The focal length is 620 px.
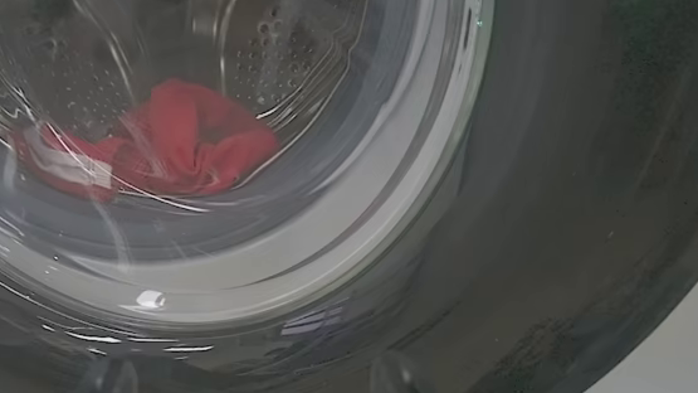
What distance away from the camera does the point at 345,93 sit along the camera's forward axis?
399mm

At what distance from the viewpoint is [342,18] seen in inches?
15.01

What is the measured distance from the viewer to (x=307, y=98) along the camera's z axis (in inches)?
16.06

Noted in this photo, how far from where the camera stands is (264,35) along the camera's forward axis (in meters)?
0.389

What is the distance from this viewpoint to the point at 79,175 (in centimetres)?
36.0
